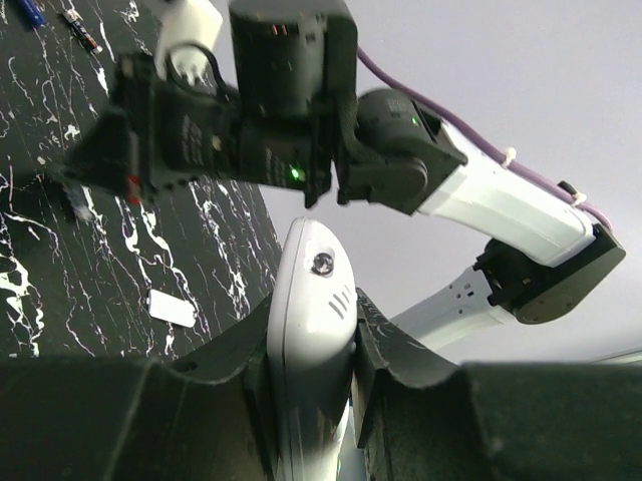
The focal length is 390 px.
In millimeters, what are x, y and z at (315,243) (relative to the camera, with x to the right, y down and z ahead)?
(-2, 0, 102)

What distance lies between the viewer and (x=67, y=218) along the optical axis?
30.6 cm

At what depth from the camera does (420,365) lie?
0.075m

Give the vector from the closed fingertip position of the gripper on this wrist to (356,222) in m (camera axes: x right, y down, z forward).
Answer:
(0.075, -0.065, 0.691)

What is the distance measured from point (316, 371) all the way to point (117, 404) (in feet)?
0.190

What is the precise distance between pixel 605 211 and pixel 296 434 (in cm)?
87.2

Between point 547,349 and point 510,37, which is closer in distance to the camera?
point 510,37

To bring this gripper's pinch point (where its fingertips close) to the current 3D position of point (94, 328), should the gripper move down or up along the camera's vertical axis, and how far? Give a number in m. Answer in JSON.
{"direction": "down", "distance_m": 0.045}

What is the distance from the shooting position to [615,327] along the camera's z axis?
0.782m

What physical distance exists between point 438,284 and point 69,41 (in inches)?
28.56

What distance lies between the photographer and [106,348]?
30.2cm

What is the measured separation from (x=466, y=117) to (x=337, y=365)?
79.4 centimetres

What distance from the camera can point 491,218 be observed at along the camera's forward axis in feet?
1.032

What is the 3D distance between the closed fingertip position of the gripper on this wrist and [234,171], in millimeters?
150

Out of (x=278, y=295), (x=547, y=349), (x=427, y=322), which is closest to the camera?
(x=278, y=295)

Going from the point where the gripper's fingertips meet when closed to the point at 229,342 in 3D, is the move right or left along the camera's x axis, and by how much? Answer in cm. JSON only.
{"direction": "left", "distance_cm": 1.9}

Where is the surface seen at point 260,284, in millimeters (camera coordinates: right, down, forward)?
(-101, 65, 638)

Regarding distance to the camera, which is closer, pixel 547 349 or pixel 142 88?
pixel 142 88

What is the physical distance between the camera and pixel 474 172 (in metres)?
0.280

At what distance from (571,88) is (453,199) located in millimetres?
636

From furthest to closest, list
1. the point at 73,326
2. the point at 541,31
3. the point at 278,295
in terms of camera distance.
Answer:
1. the point at 541,31
2. the point at 73,326
3. the point at 278,295

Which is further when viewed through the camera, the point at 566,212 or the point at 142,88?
the point at 566,212

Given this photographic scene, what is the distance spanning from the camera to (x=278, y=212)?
33.17 inches

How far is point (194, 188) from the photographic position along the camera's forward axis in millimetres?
527

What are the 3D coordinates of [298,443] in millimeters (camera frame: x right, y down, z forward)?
(-6, 48, 93)

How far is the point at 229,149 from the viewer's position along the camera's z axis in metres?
0.260

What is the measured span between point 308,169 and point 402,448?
21.5 cm
